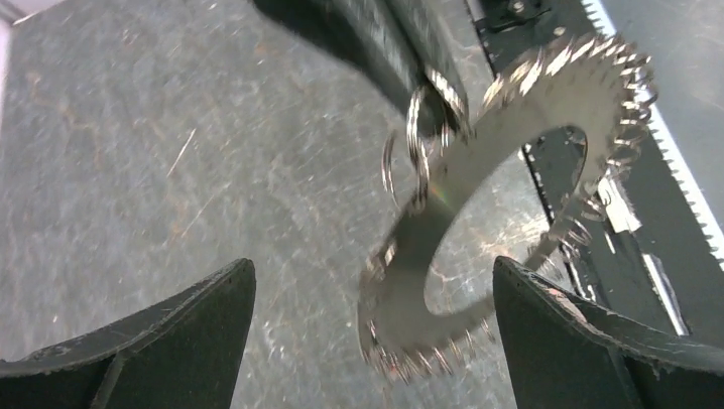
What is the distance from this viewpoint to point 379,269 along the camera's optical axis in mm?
122

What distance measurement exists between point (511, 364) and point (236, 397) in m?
0.384

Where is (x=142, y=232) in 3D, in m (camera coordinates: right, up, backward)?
(-0.268, -0.034, -0.540)

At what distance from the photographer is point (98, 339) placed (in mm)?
84

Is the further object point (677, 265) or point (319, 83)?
point (319, 83)

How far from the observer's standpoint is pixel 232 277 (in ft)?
0.416

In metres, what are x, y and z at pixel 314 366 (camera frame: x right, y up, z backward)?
(-0.047, -0.159, -0.425)

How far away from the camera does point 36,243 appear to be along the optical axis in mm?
585

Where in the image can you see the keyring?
[549, 83]

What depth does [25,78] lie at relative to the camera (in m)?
0.711

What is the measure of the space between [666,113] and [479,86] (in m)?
0.181

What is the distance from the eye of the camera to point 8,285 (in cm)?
57.6

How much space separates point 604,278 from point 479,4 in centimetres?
33.7

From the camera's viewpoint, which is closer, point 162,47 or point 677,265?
point 677,265

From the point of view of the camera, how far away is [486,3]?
499 mm

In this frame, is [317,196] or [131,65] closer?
[317,196]

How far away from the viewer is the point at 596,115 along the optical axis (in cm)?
13.6

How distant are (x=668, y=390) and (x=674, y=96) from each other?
0.455 m
